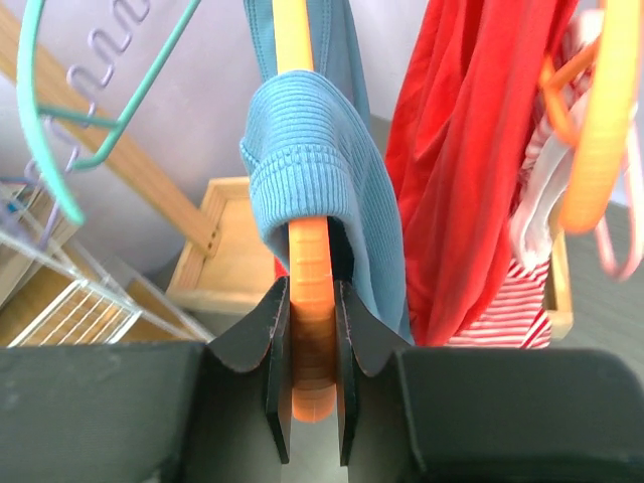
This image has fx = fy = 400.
<question>How much more remote from the camera is the point at [432, 133] than the point at [353, 294]?
A) 171 millimetres B) 269 millimetres</question>
<answer>B</answer>
<question>Could you work out the distance between the point at [437, 132] and the point at [283, 207]?
A) 32 millimetres B) 146 millimetres C) 68 millimetres D) 312 millimetres</question>
<answer>D</answer>
<question>What's the z-distance of the point at [283, 207] from the camera?
A) 114 millimetres B) 53 millimetres</question>
<answer>A</answer>
<question>Find which of the point at [437, 132] and the point at [184, 46] lies farther from the camera.
A) the point at [437, 132] B) the point at [184, 46]</question>
<answer>B</answer>
<question>How far from the camera would you say the point at [52, 276] is?
A) 636 millimetres B) 944 millimetres C) 288 millimetres D) 428 millimetres</question>
<answer>D</answer>
